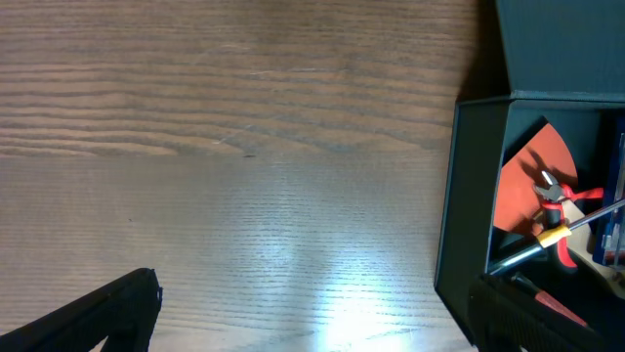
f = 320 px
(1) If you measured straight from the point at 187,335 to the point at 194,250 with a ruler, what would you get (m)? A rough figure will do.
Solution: Approximately 0.09 meters.
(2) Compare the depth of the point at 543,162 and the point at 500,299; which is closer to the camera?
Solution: The point at 500,299.
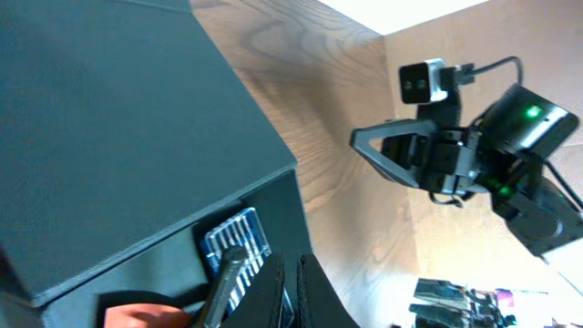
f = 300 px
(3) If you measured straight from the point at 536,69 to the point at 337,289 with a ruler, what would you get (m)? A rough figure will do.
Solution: Approximately 0.74 meters.
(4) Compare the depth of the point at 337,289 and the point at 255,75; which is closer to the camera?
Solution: The point at 255,75.
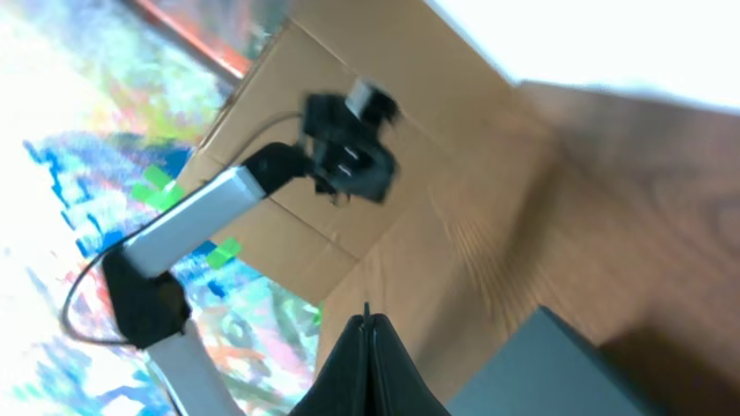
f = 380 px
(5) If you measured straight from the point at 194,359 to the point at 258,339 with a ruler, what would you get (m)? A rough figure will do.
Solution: Approximately 0.76 meters.
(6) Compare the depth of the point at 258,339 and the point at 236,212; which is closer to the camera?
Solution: The point at 236,212.
